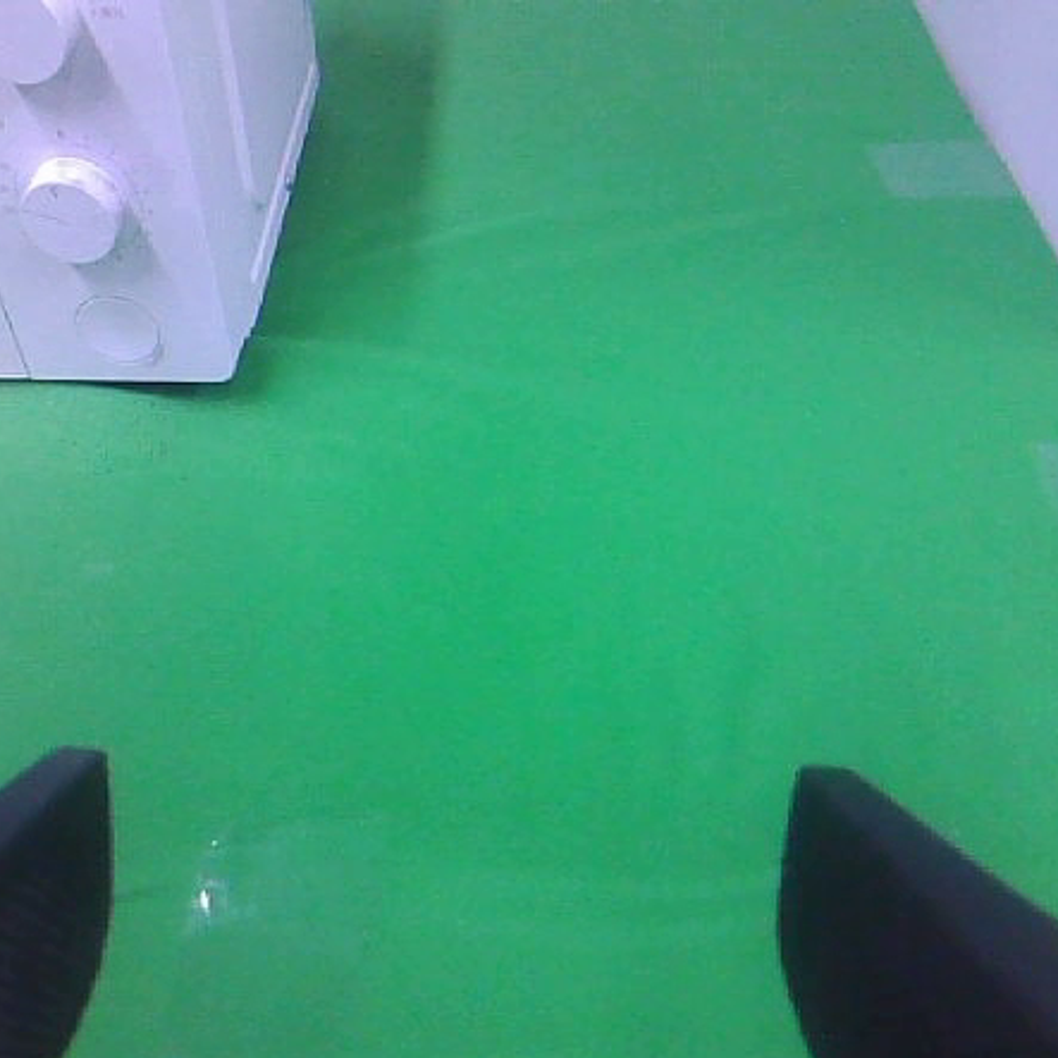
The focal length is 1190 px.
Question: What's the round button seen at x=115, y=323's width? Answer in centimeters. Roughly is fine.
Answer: ~3 cm

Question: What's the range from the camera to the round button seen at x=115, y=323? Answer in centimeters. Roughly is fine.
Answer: ~50 cm

